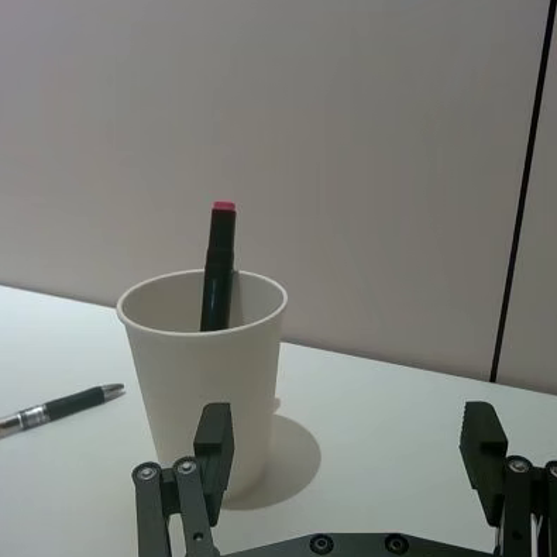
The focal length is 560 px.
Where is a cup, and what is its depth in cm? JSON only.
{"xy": [205, 374], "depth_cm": 25.9}
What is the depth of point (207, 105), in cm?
43.8
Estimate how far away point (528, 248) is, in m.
0.390
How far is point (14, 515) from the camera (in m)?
0.298
